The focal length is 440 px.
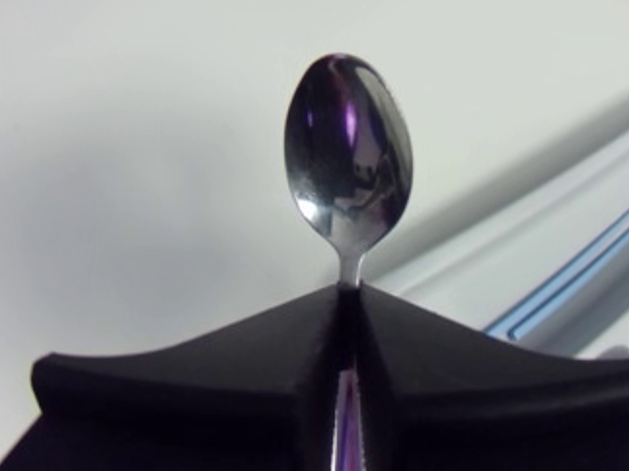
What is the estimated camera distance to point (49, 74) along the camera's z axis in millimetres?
236

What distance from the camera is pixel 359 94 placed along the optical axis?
9.0 centimetres

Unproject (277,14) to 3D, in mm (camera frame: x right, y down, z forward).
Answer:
(-26, -143, 262)

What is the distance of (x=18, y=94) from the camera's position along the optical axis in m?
0.231

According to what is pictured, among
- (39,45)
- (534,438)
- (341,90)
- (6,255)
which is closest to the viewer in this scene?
(534,438)

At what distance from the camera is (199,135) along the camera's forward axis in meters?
0.237

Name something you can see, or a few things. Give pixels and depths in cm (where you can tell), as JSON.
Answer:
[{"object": "polished steel spoon", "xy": [347, 160]}, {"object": "grey plastic drawer organizer", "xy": [594, 209], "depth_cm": 25.3}]

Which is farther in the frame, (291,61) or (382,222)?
(291,61)

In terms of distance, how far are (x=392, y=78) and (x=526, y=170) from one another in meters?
0.104

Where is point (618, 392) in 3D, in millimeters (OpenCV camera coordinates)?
(31, 18, 36)

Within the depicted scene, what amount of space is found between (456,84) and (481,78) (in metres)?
0.022

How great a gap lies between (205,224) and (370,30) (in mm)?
164

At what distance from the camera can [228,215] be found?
22.9 cm

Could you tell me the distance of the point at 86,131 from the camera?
23.0 centimetres

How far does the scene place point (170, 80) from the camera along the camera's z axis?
0.243m

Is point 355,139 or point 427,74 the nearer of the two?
point 355,139

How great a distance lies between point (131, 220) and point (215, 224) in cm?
4.6

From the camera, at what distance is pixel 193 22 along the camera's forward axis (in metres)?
0.254
